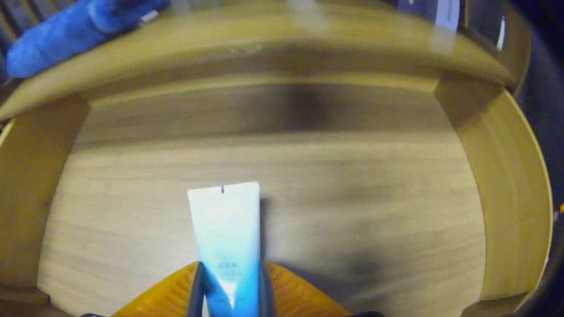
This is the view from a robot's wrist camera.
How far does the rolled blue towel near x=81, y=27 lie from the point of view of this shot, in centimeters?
11.2 cm.
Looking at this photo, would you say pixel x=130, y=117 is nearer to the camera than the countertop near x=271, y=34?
No.
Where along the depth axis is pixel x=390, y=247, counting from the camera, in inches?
7.0 in.
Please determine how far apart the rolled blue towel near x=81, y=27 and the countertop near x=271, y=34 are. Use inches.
6.1 in.
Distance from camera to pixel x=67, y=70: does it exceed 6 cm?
Yes.
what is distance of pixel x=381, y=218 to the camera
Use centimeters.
19.3 cm.
